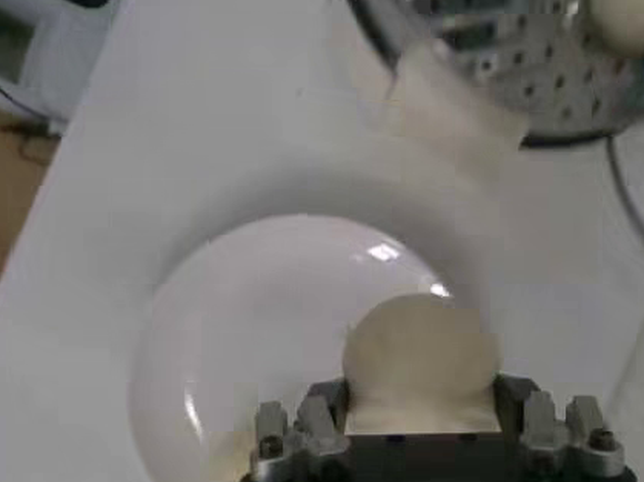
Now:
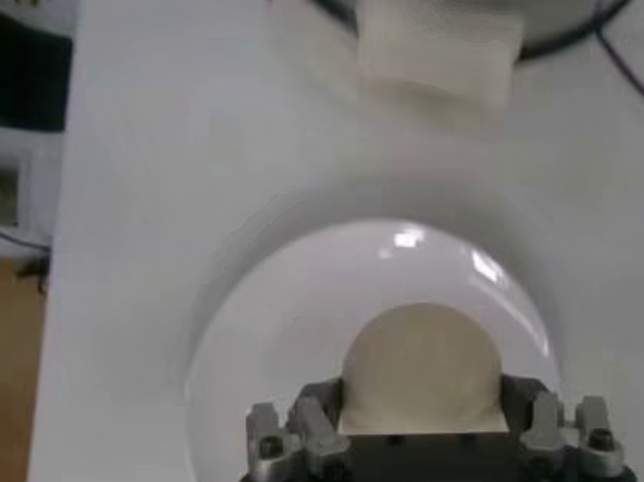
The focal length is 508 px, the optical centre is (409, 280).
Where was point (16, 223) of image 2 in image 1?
[16, 81]
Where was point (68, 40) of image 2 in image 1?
out of view
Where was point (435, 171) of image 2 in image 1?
[427, 199]
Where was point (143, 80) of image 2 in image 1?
[198, 26]
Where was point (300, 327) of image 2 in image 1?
[263, 294]
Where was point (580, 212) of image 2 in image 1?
[536, 277]
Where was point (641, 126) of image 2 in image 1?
[614, 223]
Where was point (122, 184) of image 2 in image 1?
[147, 113]
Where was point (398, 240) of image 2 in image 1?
[374, 250]
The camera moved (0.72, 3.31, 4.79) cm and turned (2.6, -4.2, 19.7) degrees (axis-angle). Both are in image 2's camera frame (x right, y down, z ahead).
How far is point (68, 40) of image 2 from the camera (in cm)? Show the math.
Same point in image 1: out of view, so can't triangulate
Depth: about 86.7 cm
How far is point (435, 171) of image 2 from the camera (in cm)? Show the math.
Same point in image 1: (427, 199)
Lens distortion: small
With the camera's turn undone = (427, 199) rotated by (-2.6, 4.2, -19.7) degrees = (439, 214)
Shift in y = 214 - 171 = 43 px
Pixels from centre = 214 - 280 = -66 px
Depth = (focal length * move down - pixels from centre * move ahead) / shift = (508 * 3.31 - (-66) * 4.79) / 43 = (1681.48 - (-316.14)) / 43 = 1997.62 / 43 = 46.5 cm
